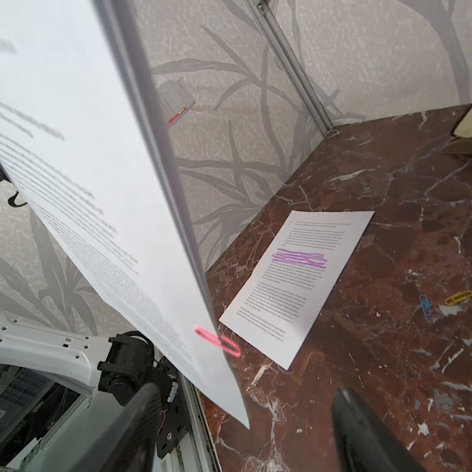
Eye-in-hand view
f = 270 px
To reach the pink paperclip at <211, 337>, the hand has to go left.
